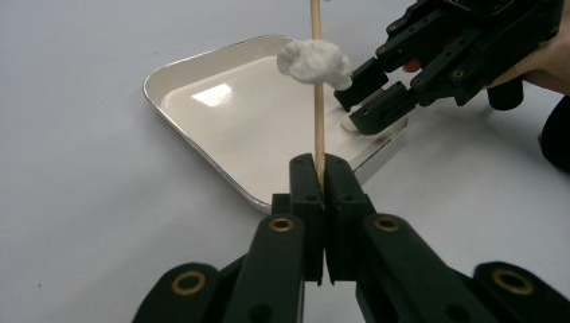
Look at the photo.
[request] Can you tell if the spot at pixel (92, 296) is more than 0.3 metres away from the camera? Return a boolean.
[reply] False
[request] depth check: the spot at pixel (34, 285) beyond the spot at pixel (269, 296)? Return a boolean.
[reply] True
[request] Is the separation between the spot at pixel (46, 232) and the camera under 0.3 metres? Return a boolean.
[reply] True
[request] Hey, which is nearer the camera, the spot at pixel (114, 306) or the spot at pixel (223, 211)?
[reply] The spot at pixel (114, 306)
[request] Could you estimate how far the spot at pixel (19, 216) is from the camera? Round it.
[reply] 0.14 metres
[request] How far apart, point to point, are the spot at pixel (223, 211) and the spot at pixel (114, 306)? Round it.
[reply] 0.06 metres
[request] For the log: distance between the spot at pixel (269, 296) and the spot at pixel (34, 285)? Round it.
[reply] 0.13 metres
